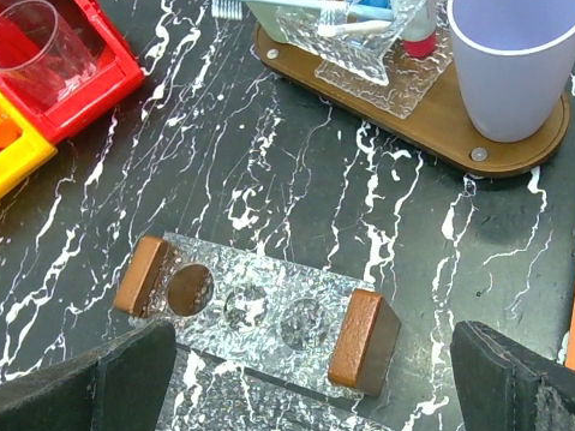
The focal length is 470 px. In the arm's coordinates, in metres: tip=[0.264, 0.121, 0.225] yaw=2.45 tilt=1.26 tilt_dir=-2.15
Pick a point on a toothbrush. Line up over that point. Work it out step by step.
Toothbrush: pixel (226, 7)
Going straight down, the gripper lands at: (410, 398)
Gap right in the picture ≈ -0.082 m
Gap up in the picture ≈ 0.233 m
Picture right, in the arm's axes = (cos(yaw), sin(yaw)) = (cos(2.45), sin(2.45)) = (-0.770, 0.638)
Picture up, in the arm's axes = (-sin(yaw), cos(yaw)) = (-0.638, -0.770)
Move = gap right × picture right + gap up × picture up = -0.082 × (-0.770, 0.638) + 0.233 × (-0.638, -0.770) = (-0.086, -0.232) m
Target = tip + move = (0.264, 0.121) + (-0.086, -0.232) = (0.178, -0.111) m
Length of the move = √((-0.086)² + (-0.232)²) = 0.247 m
Lined up before moving (within 0.02 m)? 0.247 ≥ 0.02, so no
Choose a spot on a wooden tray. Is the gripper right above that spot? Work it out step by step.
Wooden tray: pixel (439, 127)
Going straight down, the gripper lands at: (410, 398)
Gap right in the picture ≈ 0.040 m
Gap up in the picture ≈ 0.199 m
Picture right, in the arm's axes = (cos(yaw), sin(yaw)) = (cos(2.45), sin(2.45)) = (-0.770, 0.638)
Picture up, in the arm's axes = (-sin(yaw), cos(yaw)) = (-0.638, -0.770)
Move = gap right × picture right + gap up × picture up = 0.040 × (-0.770, 0.638) + 0.199 × (-0.638, -0.770) = (-0.158, -0.128) m
Target = tip + move = (0.264, 0.121) + (-0.158, -0.128) = (0.106, -0.007) m
Length of the move = √((-0.158)² + (-0.128)²) = 0.203 m
Lined up (within 0.02 m)? 0.203 ≥ 0.02, so no
